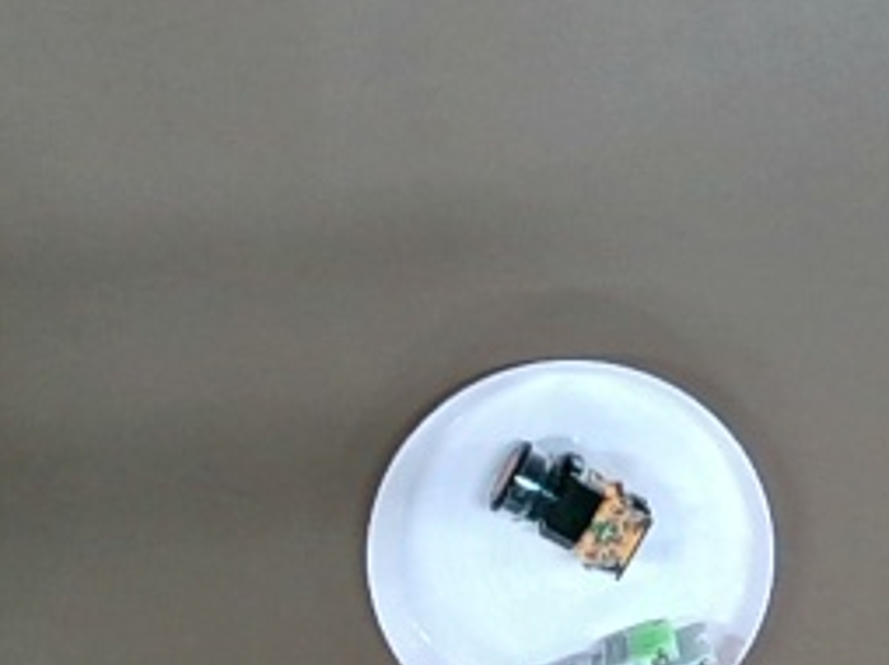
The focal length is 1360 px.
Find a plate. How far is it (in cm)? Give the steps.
Location: (477, 600)
Opposite edges: (369, 556), (771, 556)
Apparent size = 771 - 369 = 402 px
Real size ≈ 18.5 cm
Distance = focal length × real size / apparent size = 1360 × 18.5 / 402 = 62.6 cm
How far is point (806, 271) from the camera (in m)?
0.619
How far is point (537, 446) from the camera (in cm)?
61.9
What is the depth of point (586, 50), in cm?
60.2
